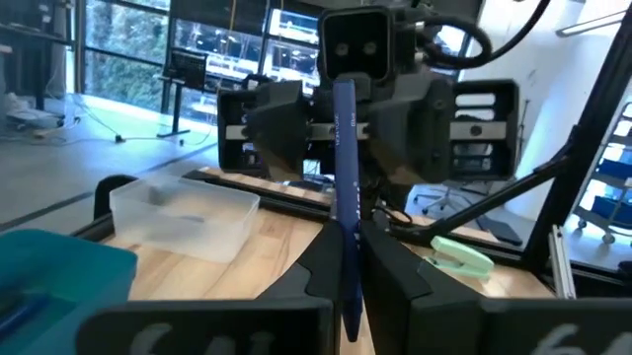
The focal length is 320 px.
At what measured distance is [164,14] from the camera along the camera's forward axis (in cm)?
390.1

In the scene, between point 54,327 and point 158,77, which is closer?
point 54,327

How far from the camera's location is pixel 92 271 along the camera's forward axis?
0.997 ft

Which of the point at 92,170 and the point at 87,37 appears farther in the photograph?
the point at 87,37

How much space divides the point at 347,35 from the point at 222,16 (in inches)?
168.85

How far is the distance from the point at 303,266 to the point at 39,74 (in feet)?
14.307

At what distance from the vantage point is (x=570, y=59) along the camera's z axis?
3522mm

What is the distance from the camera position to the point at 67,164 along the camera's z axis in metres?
2.541

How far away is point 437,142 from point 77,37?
5249 mm

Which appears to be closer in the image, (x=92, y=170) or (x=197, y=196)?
(x=197, y=196)

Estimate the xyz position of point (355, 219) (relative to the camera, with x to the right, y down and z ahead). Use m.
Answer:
(0.011, 0.012, 0.099)

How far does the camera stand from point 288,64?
3951mm

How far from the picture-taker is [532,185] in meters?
0.598

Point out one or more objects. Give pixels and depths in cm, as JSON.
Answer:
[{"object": "slim dark blue pen", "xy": [345, 213], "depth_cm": 9.8}]

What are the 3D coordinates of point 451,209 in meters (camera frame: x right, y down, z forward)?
(1.442, 0.315, 3.475)

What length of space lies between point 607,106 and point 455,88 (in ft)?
1.919

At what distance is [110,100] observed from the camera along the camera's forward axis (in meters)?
4.196

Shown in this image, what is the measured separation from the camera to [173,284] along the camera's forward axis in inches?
14.77
